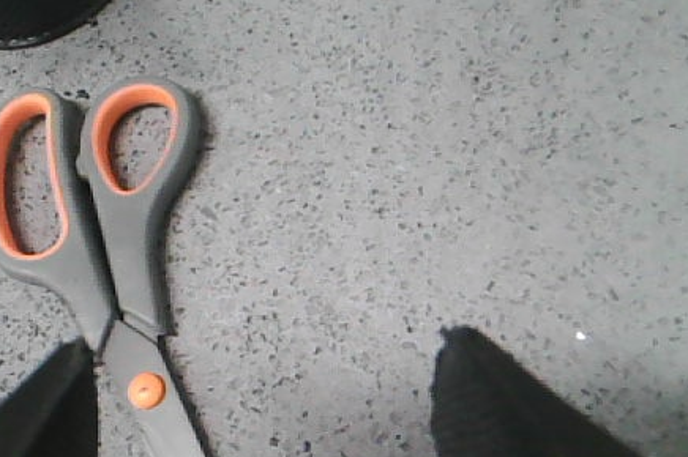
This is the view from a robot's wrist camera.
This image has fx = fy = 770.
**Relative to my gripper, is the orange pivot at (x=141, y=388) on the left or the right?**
left

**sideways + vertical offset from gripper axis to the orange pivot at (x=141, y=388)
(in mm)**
left 36 mm, then down 60 mm

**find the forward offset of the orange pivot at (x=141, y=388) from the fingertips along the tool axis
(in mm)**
about 86 mm

